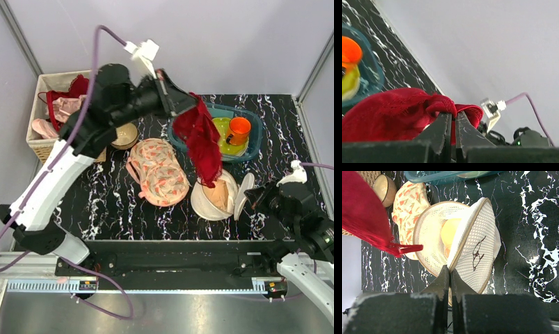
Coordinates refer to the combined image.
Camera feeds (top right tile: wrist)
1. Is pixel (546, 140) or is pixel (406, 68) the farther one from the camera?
Pixel (406, 68)
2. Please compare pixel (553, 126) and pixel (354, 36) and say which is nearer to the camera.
Pixel (354, 36)
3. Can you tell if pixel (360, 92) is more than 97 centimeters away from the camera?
No
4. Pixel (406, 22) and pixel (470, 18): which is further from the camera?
Pixel (406, 22)
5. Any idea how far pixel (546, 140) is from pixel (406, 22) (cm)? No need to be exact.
72 centimeters
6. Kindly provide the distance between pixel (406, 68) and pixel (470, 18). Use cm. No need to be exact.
32 centimeters
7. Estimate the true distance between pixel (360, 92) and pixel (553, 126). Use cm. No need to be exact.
71 centimeters
